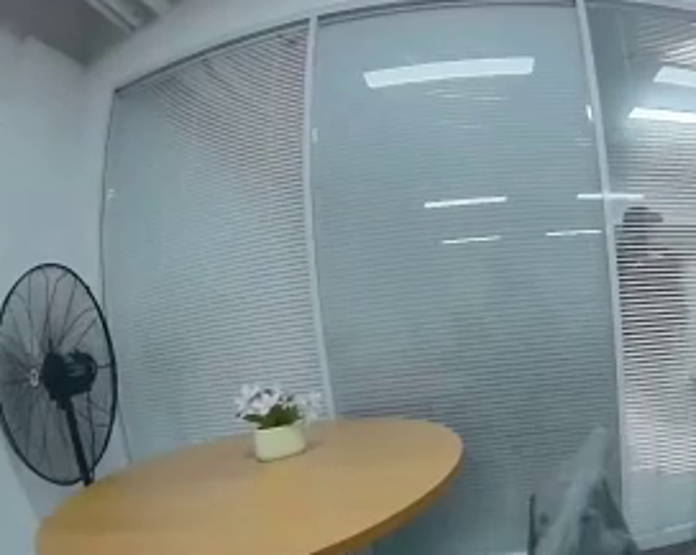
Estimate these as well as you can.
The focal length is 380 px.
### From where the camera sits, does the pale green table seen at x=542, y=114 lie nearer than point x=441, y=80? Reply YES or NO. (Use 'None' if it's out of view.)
None

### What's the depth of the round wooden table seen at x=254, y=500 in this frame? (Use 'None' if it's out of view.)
0.69 m

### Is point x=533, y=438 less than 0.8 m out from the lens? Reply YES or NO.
NO

